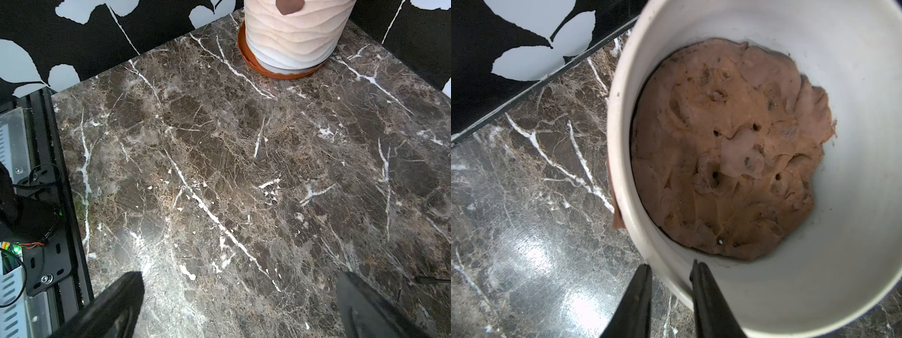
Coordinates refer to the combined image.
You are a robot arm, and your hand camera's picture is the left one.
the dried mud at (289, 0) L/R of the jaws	Right.
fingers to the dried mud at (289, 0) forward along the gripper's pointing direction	296 millimeters.
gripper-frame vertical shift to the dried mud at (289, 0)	161 millimeters up.
